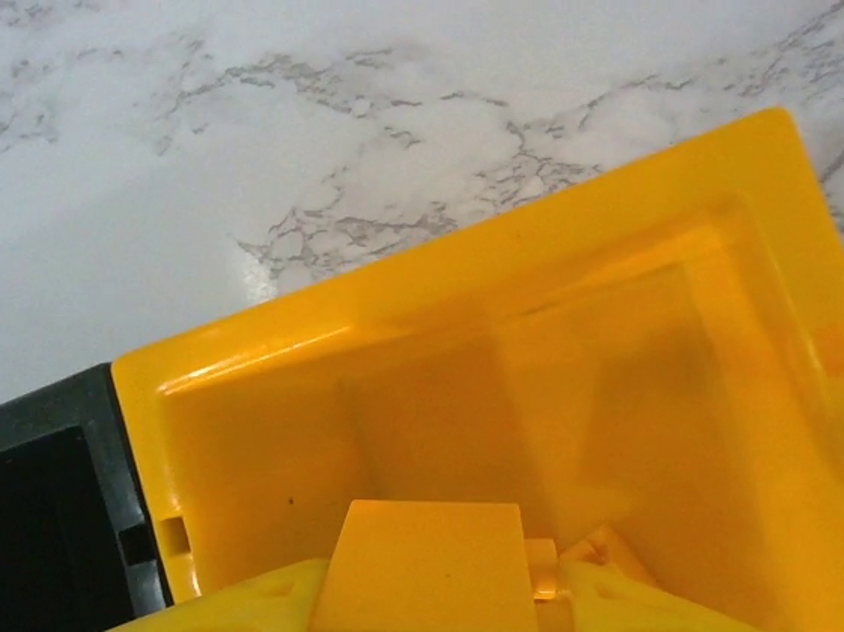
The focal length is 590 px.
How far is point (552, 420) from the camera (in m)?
0.164
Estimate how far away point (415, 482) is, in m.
0.175
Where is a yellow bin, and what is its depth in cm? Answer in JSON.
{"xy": [561, 346], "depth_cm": 16.3}
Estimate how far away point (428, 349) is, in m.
0.172
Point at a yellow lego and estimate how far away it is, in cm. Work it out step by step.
Position in the image: (423, 580)
Endpoints: (316, 611), (536, 611)
Apparent size = 536 - 316 = 220 px
Actual size ~ 2.9 cm
Distance from the camera = focal length * actual size / apparent size = 590 * 2.9 / 220 = 7.8 cm
